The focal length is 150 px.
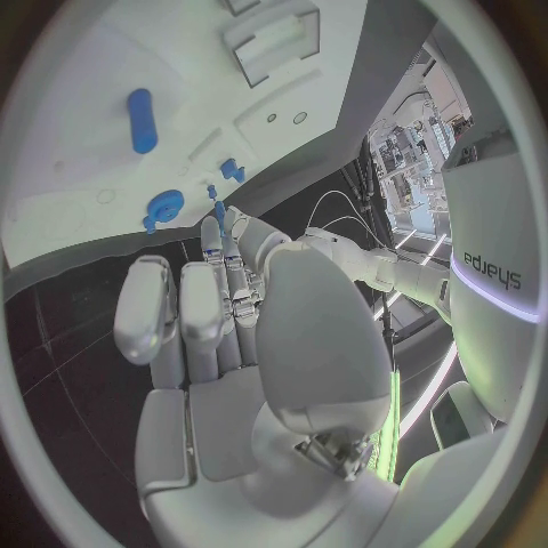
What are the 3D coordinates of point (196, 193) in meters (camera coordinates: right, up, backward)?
(-0.127, 0.113, -0.242)

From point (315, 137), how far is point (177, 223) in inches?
12.85

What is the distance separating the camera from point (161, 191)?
0.177 metres

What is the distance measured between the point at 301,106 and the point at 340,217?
2.153ft

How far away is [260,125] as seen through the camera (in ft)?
0.542

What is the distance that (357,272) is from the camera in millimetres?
390

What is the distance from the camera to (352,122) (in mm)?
246

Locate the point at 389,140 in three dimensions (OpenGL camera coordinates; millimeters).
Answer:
(2575, 2252, -2206)

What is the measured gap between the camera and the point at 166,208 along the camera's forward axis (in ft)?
0.647

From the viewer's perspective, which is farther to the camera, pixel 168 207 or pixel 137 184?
pixel 168 207

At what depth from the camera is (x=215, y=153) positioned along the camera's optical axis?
0.577 feet

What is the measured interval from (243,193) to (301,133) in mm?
205

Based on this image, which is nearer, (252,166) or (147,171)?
(147,171)

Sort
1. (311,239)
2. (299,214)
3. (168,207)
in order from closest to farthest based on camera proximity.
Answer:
1. (168,207)
2. (311,239)
3. (299,214)

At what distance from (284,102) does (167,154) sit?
143 millimetres

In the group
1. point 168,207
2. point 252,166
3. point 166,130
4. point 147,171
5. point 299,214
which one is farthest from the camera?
point 299,214

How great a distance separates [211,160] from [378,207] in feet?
5.365

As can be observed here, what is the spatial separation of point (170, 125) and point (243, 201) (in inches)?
13.88

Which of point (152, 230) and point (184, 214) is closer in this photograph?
point (152, 230)

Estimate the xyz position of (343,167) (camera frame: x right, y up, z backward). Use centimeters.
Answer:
(35.9, 41.0, -62.8)

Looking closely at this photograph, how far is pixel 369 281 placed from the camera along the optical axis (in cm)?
42.9

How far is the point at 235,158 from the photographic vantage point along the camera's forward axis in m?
0.210

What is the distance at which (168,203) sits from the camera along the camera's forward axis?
19.4 cm
